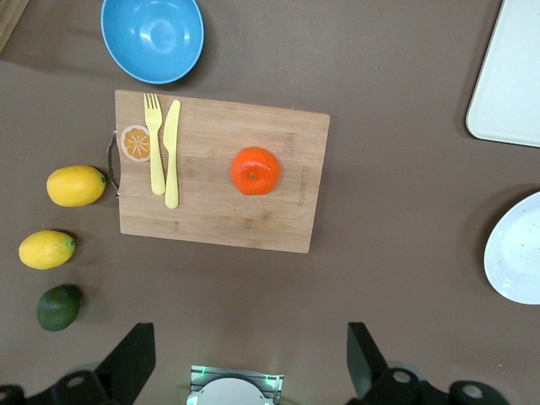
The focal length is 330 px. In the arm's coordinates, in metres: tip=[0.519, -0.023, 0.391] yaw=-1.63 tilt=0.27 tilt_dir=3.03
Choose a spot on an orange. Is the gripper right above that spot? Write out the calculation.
Orange: pixel (256, 169)
Where the gripper would land: (268, 169)
Offset right in the picture ≈ -0.017 m
Offset up in the picture ≈ 0.001 m
Picture right, in the arm's axes = (cos(yaw), sin(yaw)) = (cos(-1.63), sin(-1.63)) = (-0.059, -0.998)
Picture up, in the arm's axes = (-sin(yaw), cos(yaw)) = (0.998, -0.059)
Move = offset right × picture right + offset up × picture up = -0.017 × (-0.059, -0.998) + 0.001 × (0.998, -0.059) = (0.002, 0.017) m
Goal = tip + move = (0.519, -0.023) + (0.002, 0.017) = (0.521, -0.006) m
Length of the move = √(0.002² + 0.017²) = 0.017 m
Lined up (within 0.02 m)? 0.017 < 0.02, so yes
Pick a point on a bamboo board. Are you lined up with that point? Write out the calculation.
Bamboo board: pixel (213, 214)
Where the gripper would land: (268, 169)
Offset right in the picture ≈ -0.098 m
Offset up in the picture ≈ -0.092 m
Picture right, in the arm's axes = (cos(yaw), sin(yaw)) = (cos(-1.63), sin(-1.63)) = (-0.059, -0.998)
Picture up, in the arm's axes = (-sin(yaw), cos(yaw)) = (0.998, -0.059)
Move = offset right × picture right + offset up × picture up = -0.098 × (-0.059, -0.998) + (-0.092) × (0.998, -0.059) = (-0.086, 0.103) m
Goal = tip + move = (0.519, -0.023) + (-0.086, 0.103) = (0.433, 0.080) m
Length of the move = √((-0.086)² + 0.103²) = 0.134 m
Lined up (within 0.02 m)? 0.134 ≥ 0.02, so no
